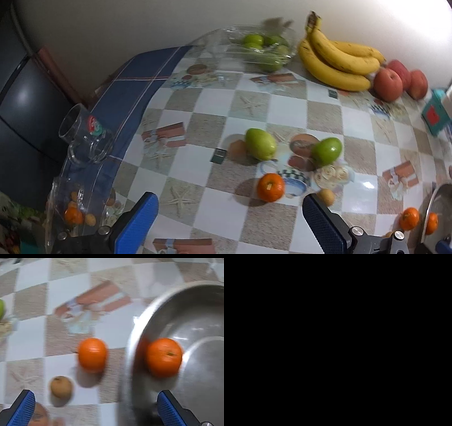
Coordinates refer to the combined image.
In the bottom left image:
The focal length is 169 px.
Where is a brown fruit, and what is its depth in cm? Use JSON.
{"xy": [62, 386], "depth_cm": 17.0}
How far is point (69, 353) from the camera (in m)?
0.20
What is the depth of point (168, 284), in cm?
20.2
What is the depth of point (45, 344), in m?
0.21
